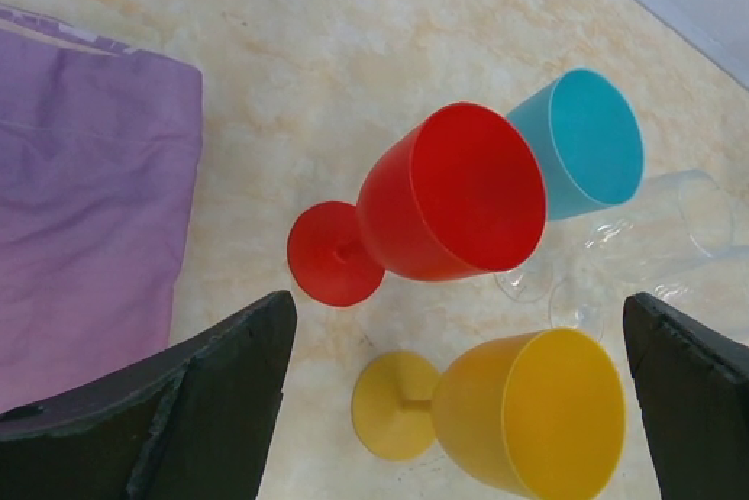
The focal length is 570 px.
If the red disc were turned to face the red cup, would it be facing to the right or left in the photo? right
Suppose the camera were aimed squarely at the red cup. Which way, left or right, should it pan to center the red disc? left
